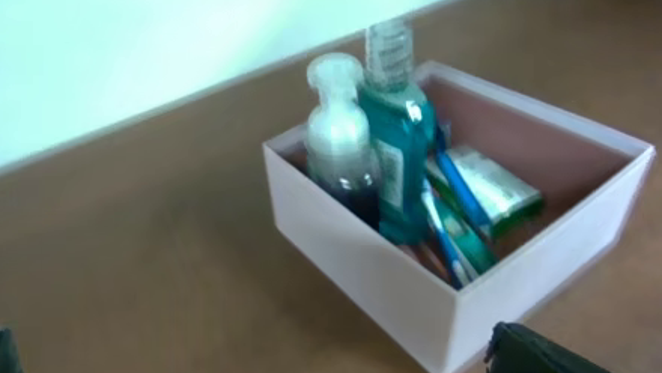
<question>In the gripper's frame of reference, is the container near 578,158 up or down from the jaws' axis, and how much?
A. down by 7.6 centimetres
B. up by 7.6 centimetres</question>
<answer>A</answer>
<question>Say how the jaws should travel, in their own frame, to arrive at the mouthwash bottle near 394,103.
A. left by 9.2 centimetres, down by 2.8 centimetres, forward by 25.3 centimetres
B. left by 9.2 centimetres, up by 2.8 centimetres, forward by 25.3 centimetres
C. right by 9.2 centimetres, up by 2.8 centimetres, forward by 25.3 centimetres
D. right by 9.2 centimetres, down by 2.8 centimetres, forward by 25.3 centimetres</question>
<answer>D</answer>
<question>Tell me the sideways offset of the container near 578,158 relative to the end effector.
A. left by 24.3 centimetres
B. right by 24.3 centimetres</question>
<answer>B</answer>
